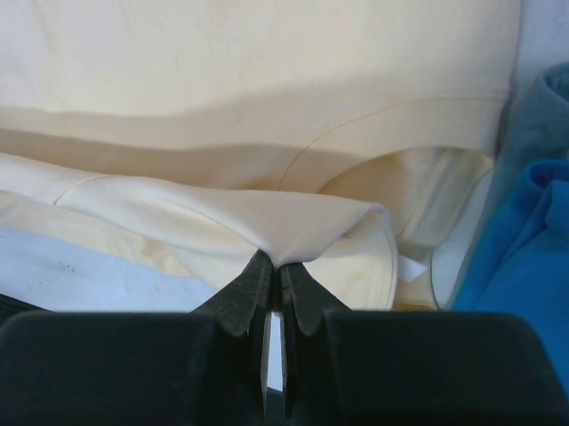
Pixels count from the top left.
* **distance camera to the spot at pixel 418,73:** 0.177 metres
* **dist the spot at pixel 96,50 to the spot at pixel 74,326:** 0.260 metres
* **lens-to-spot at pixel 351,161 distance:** 0.216 metres
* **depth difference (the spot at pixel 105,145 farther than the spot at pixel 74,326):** 0.251 metres
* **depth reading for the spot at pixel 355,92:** 0.193 metres
